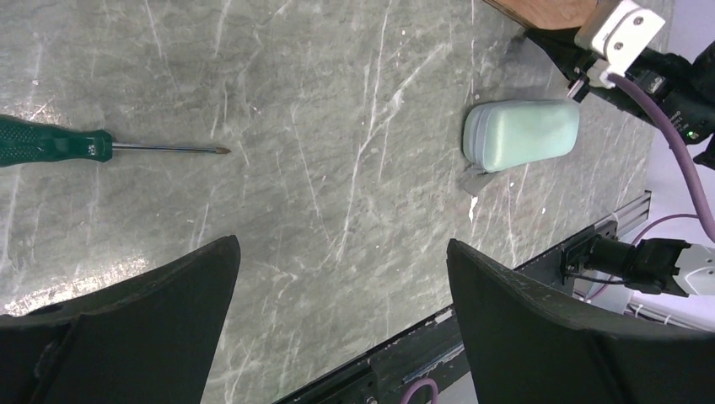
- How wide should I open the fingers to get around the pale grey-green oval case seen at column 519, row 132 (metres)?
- 0.072 metres.
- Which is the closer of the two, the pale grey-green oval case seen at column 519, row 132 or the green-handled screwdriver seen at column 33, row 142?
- The green-handled screwdriver.
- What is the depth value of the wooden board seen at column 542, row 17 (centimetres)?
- 43.8 centimetres.
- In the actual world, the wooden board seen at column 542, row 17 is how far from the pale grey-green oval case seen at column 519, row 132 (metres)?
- 0.163 metres.
